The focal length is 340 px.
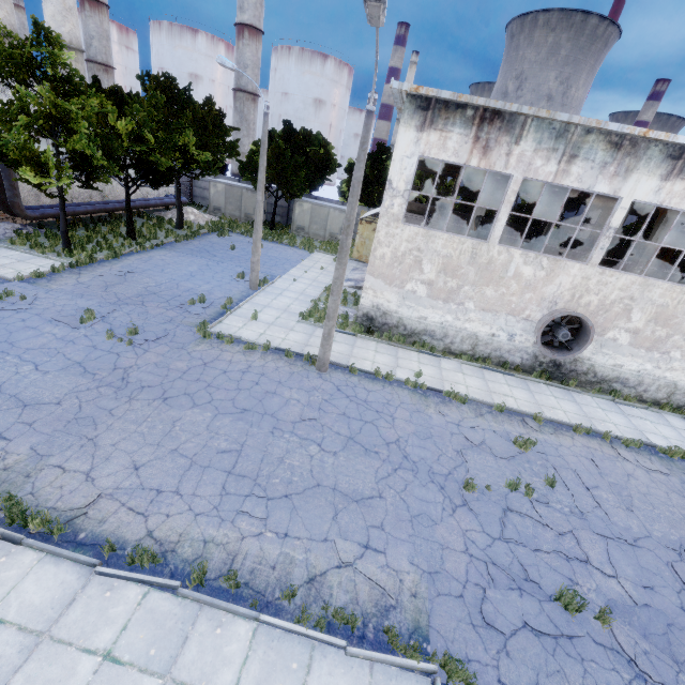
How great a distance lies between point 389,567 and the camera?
7094mm

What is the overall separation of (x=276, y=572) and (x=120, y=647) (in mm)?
2545

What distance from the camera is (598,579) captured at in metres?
7.74

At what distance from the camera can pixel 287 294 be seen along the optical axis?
19734 millimetres

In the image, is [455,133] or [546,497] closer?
[546,497]

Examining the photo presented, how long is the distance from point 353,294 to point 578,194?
64.1 ft

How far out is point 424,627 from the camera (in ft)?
20.5

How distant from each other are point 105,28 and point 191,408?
107 meters

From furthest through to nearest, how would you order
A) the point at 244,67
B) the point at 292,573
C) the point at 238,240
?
the point at 244,67
the point at 238,240
the point at 292,573

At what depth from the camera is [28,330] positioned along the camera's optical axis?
1202cm

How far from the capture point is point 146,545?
21.7ft

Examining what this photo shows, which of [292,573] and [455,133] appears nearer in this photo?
[292,573]

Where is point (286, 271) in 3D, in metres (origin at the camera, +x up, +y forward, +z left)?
(4.91, 23.64, 3.88)

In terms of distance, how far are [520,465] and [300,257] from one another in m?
22.0

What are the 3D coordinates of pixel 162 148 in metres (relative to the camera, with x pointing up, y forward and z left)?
(11.93, 21.03, 11.07)

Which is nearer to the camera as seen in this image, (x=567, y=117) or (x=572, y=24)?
(x=567, y=117)

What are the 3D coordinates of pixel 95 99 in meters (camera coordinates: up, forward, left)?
(12.69, 17.84, 12.85)

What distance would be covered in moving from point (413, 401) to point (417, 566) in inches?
237

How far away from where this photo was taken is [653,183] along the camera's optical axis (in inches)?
494

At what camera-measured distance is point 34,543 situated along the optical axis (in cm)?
615

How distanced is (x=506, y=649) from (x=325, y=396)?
7.63 meters

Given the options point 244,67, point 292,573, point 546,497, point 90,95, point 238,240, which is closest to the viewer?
point 292,573

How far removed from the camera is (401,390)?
1313cm
